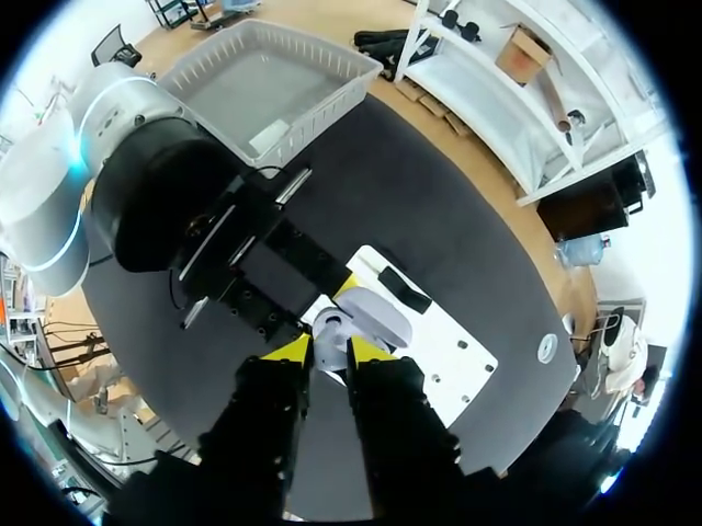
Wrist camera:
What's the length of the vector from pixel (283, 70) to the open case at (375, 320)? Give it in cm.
approx. 44.7 cm
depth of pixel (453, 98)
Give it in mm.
approx. 1033 mm
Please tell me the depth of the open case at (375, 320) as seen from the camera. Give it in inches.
approx. 4.6 in
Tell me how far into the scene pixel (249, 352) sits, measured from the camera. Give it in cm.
approx. 26.6 cm
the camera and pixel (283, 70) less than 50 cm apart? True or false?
true
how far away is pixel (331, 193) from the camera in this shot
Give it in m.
approx. 0.298 m
